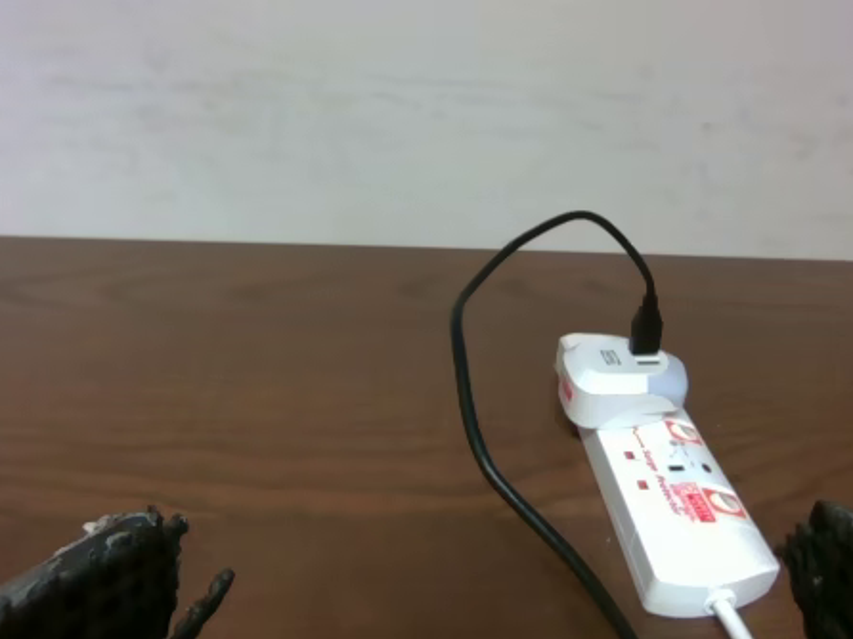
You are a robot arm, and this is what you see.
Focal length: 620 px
(1) Does the socket located at (676,494) lie on the left-hand or right-hand side of the gripper?
Options: right | left
Solution: right
(2) Please estimate the fingertips' distance from the white adapter located at (607,372).
Options: 46.9 cm | 26.0 cm | 14.5 cm | 8.0 cm
Solution: 26.0 cm
(3) How far in the gripper's pointing direction does the socket located at (676,494) lie beyond the fingertips?
Options: 38.3 cm | 83.0 cm | 17.7 cm
Solution: 17.7 cm
